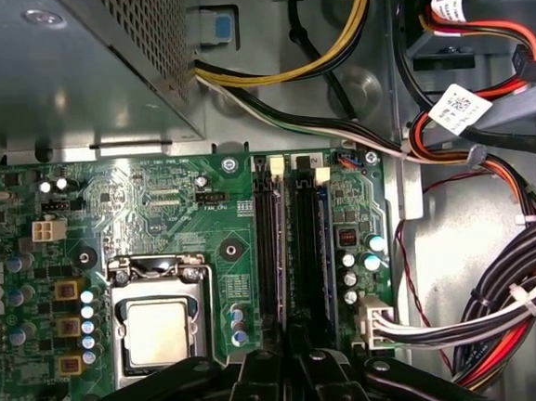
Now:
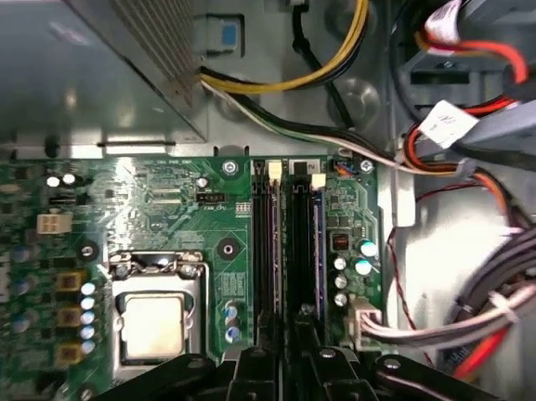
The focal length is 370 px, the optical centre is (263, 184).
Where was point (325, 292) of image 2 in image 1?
[334, 291]
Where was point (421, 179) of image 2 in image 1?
[427, 169]
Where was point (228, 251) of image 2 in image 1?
[231, 251]
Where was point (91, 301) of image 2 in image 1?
[90, 310]
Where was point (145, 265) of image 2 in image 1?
[145, 269]
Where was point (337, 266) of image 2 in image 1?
[345, 263]
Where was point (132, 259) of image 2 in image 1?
[131, 264]
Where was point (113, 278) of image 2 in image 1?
[113, 284]
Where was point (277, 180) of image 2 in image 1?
[279, 176]
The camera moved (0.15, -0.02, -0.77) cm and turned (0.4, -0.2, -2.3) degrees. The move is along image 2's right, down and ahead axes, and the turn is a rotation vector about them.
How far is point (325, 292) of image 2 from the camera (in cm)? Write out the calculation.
In image 1: (334, 291)
Lens distortion: small
Without the rotation = (334, 291) rotated by (-0.4, 0.2, 2.3) degrees = (331, 297)
Shift in x = 331 - 325 = 6 px, too small to triangulate
Depth ≈ 17.7 cm
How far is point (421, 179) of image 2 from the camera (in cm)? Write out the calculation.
In image 1: (427, 169)
Lens distortion: small
Without the rotation = (427, 169) rotated by (-0.4, 0.2, 2.3) degrees = (429, 178)
Shift in x = 429 - 421 = 8 px, too small to triangulate
Depth ≈ 20.8 cm
